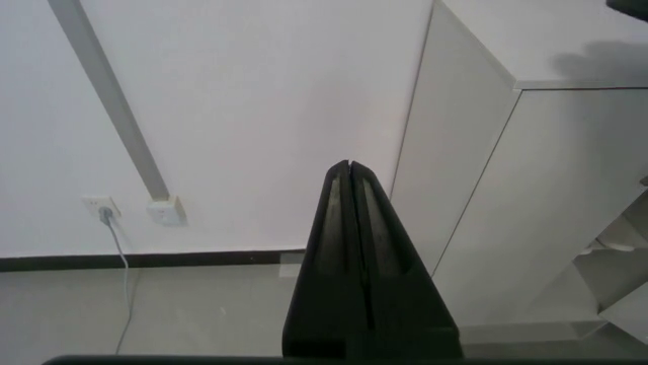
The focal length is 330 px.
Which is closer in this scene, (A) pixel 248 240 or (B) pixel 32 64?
(B) pixel 32 64

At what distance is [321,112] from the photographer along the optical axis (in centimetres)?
59.4

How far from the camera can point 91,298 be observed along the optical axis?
34.33 inches

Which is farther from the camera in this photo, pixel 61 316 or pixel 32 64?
pixel 61 316

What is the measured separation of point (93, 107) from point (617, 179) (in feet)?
2.519

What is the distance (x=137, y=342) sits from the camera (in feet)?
2.637

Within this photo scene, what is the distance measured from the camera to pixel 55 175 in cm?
69.3

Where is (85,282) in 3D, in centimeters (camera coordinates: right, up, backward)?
(-64.4, -26.1, -90.0)

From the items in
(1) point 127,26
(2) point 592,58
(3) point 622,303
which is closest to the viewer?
(2) point 592,58

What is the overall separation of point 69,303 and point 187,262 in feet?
1.014

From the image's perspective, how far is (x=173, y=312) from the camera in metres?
0.846

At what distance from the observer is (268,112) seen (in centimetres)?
59.3

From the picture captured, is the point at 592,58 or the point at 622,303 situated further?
the point at 622,303

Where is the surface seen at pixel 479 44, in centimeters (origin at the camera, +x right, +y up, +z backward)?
(16.2, 14.7, -34.6)

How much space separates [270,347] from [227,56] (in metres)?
0.646

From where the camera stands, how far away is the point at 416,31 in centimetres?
50.0

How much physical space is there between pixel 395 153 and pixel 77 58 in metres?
0.555

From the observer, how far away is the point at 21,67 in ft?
1.734

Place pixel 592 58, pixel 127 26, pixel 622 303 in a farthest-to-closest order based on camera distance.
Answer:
pixel 622 303 > pixel 127 26 > pixel 592 58

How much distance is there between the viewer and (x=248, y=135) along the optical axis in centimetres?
62.8

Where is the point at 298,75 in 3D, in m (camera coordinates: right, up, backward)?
(-0.041, 0.181, -0.547)

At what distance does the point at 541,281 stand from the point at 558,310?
259 mm

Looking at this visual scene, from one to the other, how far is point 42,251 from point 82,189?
12.79 inches
